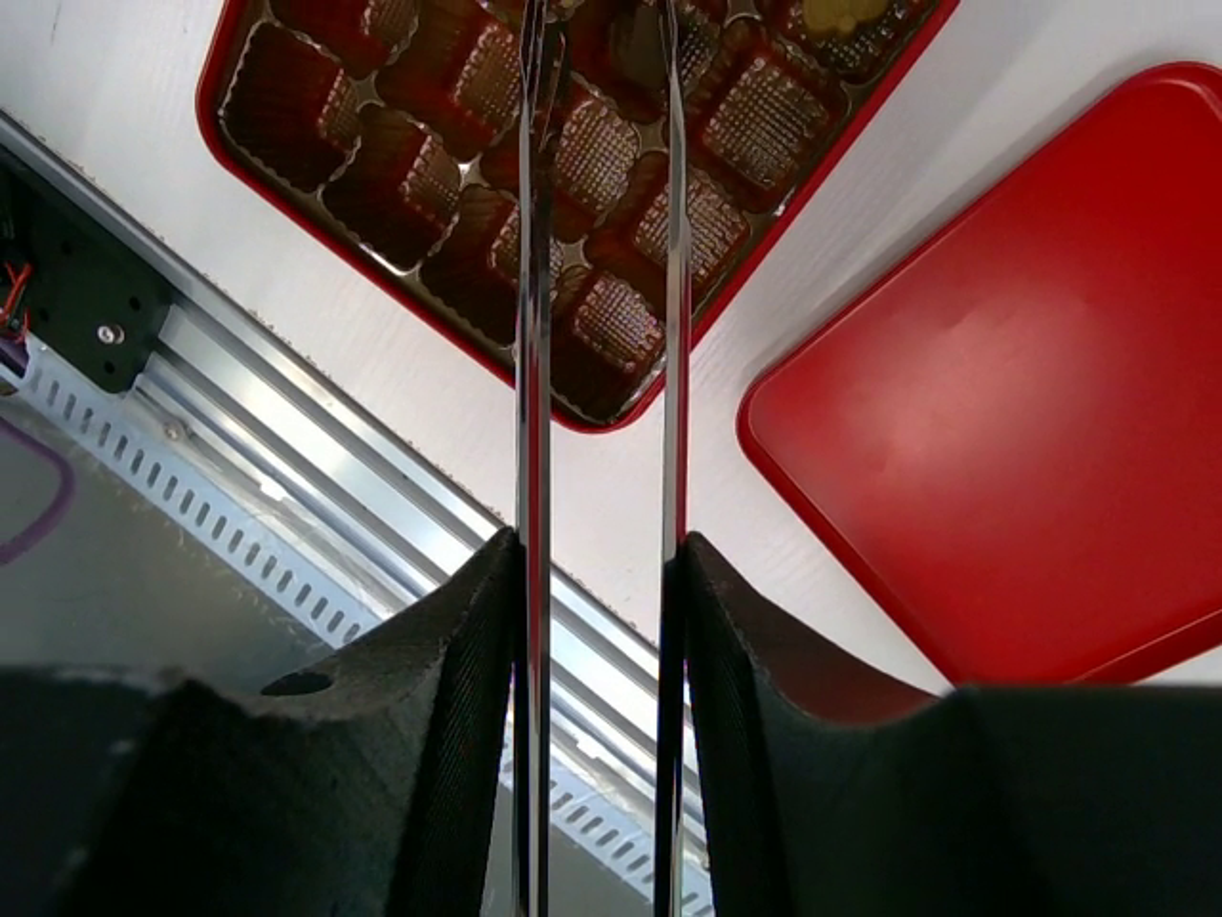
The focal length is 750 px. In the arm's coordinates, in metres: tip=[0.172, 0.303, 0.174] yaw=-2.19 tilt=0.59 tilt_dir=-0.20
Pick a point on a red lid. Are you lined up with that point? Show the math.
Red lid: at (995, 434)
Spot straight below the gripper: (713, 374)
Error right in the picture ≈ 0.105 m
Error up in the picture ≈ -0.015 m
Picture right, in the arm's axes = (cos(yaw), sin(yaw)) = (cos(-2.19), sin(-2.19)) = (-0.580, -0.814)
Picture up, in the arm's axes = (-sin(yaw), cos(yaw)) = (0.814, -0.580)
Move = error right × picture right + error up × picture up = 0.105 × (-0.580, -0.814) + (-0.015) × (0.814, -0.580) = (-0.073, -0.077) m
Target = tip + move = (0.172, 0.303) + (-0.073, -0.077) = (0.099, 0.226) m
Distance to move = √((-0.073)² + (-0.077)²) = 0.106 m
Lined up (within 0.02 m)? 0.106 ≥ 0.02, so no
